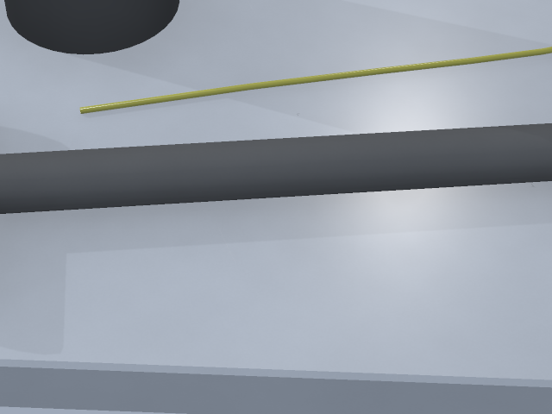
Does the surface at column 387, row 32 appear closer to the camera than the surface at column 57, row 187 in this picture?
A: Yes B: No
B
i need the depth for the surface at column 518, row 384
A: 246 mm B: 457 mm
B
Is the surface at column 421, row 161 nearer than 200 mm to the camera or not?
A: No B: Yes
A
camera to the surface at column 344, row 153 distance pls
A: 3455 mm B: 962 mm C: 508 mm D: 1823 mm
C
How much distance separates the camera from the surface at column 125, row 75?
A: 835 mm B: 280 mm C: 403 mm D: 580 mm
D
